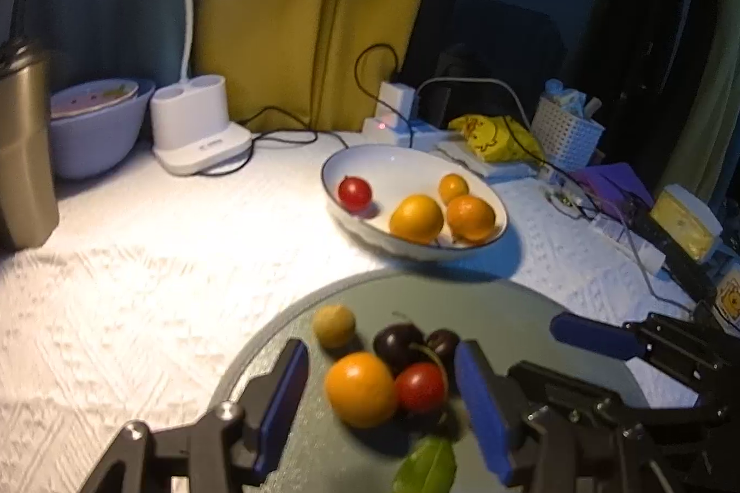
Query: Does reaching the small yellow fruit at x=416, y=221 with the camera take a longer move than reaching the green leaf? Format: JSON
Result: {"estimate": "yes"}
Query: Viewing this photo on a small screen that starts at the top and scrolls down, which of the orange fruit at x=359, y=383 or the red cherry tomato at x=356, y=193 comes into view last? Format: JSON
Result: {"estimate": "the orange fruit"}
